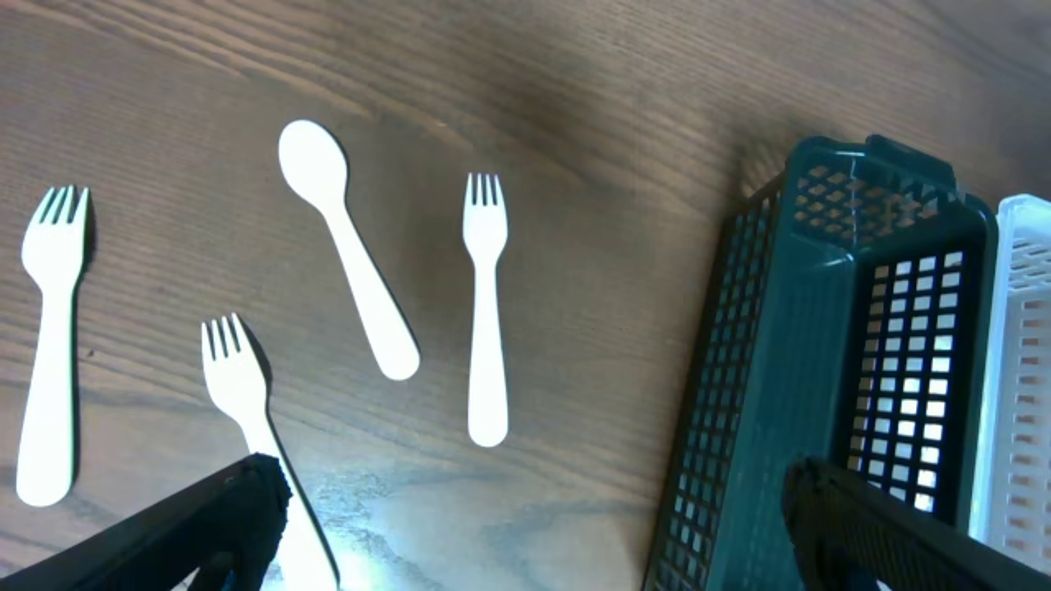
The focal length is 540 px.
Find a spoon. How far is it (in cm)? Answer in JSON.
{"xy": [312, 156], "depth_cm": 30.6}
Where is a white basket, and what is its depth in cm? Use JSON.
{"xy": [1012, 470], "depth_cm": 34.9}
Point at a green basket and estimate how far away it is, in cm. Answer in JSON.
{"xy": [841, 352], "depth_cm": 35.0}
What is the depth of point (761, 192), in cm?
30.5
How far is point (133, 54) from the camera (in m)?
0.30
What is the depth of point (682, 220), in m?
0.34
